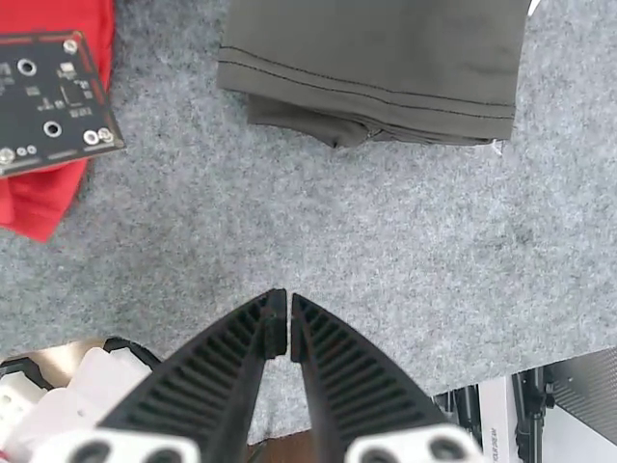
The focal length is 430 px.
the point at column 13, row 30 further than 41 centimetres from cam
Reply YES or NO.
NO

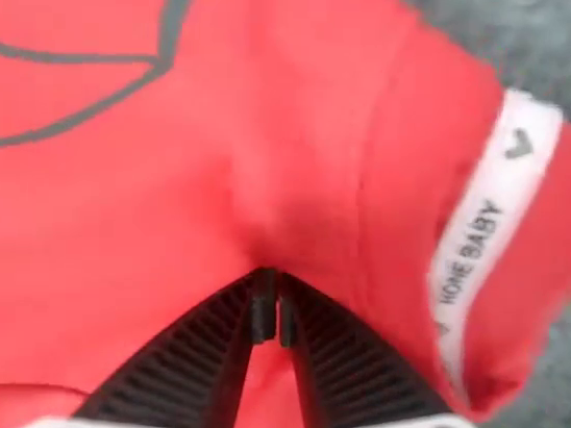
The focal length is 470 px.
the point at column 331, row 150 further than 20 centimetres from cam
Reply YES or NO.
NO

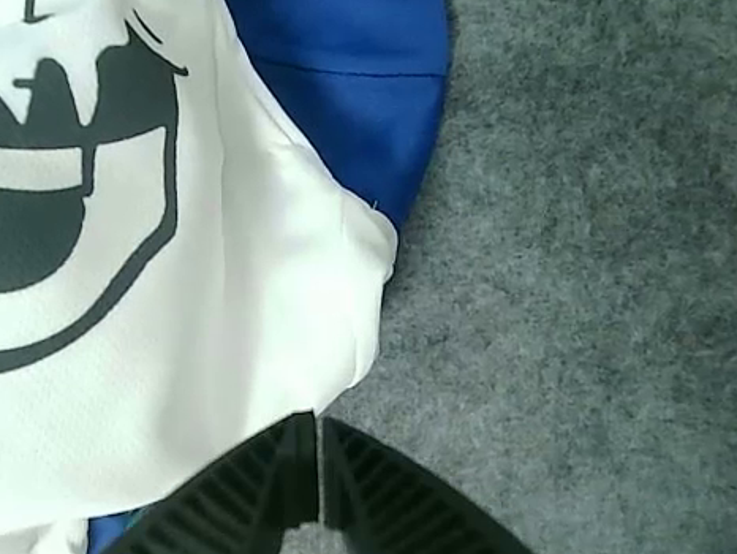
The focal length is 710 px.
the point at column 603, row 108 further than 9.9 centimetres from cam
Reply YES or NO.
YES

